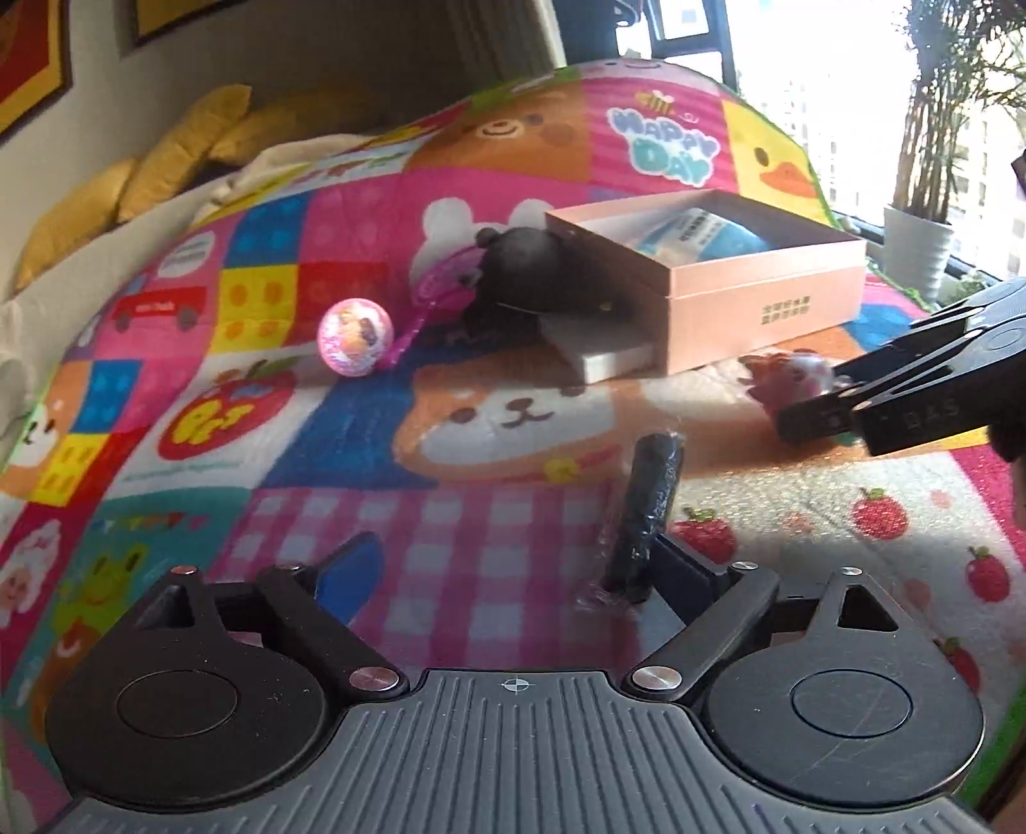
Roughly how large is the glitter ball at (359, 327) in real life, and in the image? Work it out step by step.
Actual span ≈ 5.6 cm
Edge pixels: (330, 369), (377, 303)
Apparent span = √((377 − 330)² + (369 − 303)²) = 81 px
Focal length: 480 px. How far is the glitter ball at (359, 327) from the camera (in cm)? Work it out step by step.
Distance = focal length × actual span ÷ apparent span = 480 × 5.6 ÷ 81 = 33.2 cm
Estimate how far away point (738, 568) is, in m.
0.098
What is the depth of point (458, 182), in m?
0.421
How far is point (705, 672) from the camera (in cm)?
6.3
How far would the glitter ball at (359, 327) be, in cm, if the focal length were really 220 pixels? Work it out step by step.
Distance = focal length × actual span ÷ apparent span = 220 × 5.6 ÷ 81 = 15.2 cm
